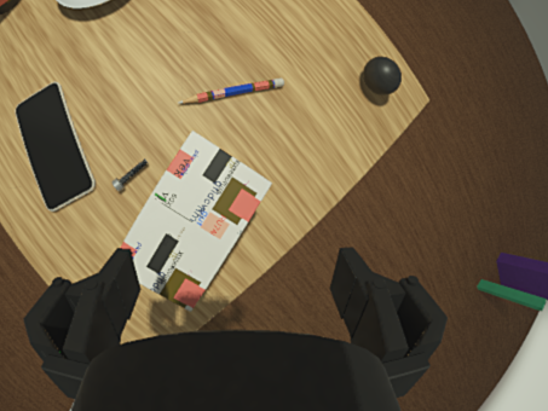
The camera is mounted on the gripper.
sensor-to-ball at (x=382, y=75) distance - 32.1 cm
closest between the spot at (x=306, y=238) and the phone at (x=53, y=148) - the phone at (x=53, y=148)
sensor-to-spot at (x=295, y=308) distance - 120.0 cm
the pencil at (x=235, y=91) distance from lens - 30.1 cm
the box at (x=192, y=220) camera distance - 21.6 cm
